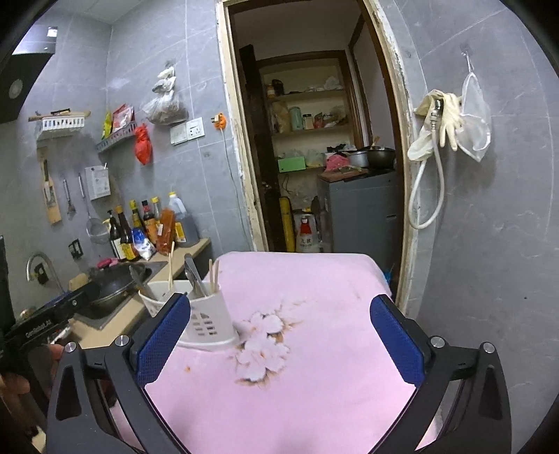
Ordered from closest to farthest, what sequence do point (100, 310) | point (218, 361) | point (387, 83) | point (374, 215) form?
point (218, 361), point (100, 310), point (387, 83), point (374, 215)

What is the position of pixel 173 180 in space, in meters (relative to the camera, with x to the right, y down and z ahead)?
(-0.486, -0.245, 0.900)

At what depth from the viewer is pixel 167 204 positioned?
94.9 cm

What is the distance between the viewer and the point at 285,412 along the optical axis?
0.223 m

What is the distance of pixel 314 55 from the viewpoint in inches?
60.69

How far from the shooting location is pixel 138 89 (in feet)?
2.424

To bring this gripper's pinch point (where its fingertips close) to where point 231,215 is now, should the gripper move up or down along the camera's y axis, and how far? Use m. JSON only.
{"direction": "up", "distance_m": 0.111}

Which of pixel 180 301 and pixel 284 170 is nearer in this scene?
pixel 180 301

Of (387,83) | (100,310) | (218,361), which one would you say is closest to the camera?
(218,361)

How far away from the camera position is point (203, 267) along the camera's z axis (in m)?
1.044

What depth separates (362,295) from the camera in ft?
1.422

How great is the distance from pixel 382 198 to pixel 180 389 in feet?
4.274

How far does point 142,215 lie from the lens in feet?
3.152

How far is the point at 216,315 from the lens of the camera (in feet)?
1.117

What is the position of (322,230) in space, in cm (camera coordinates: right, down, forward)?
(37.5, -2.1, 173.0)

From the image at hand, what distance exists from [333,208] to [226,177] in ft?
2.120

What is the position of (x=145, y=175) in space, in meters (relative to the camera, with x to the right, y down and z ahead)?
(-0.657, -0.286, 0.904)

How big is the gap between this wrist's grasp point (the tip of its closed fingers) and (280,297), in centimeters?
37.7

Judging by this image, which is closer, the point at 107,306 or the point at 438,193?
the point at 107,306

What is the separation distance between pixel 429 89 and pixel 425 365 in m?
1.021

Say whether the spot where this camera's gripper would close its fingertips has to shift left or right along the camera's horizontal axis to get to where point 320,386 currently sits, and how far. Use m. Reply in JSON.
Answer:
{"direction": "right", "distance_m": 0.064}

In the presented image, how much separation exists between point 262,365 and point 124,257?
88.9 cm

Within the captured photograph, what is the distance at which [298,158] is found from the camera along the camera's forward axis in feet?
6.149

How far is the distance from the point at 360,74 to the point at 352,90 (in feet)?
0.705

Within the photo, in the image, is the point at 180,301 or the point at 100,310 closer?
the point at 180,301

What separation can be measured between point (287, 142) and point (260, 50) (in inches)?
41.76

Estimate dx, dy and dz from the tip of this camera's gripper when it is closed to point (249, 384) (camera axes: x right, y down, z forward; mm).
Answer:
(-44, 205, 149)
